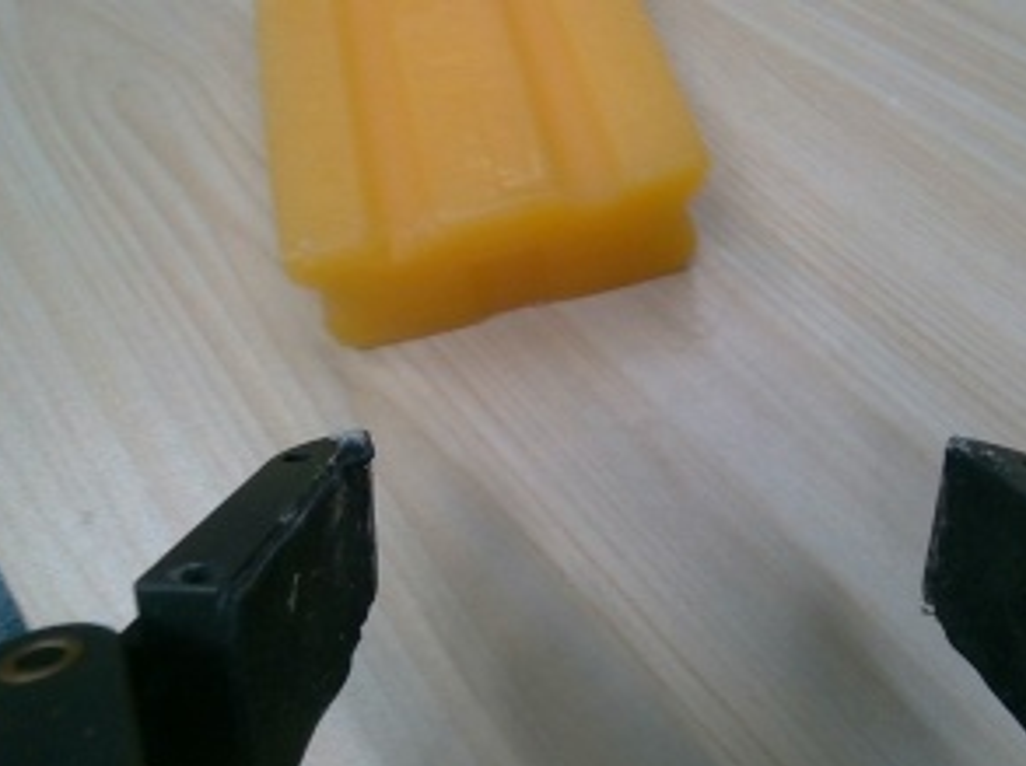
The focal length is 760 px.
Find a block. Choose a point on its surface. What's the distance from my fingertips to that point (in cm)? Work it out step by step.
Where the fingertips would meet: at (636, 463), depth ~ 11.2 cm
Block: at (474, 148), depth ~ 12.4 cm
Ahead = object depth - fingertip depth = 12.4 - 11.2 = 1.2 cm
Right of the fingertips ~ -2.5 cm
Down from the fingertips ~ -5.1 cm
Total distance = sqrt(ahead**2 + right**2 + down**2) = sqrt(1.2**2 + (-2.5)**2 + (-5.1)**2) = 5.8 cm
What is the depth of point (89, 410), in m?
0.150
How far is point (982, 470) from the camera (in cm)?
8.3
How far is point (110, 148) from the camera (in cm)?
17.9
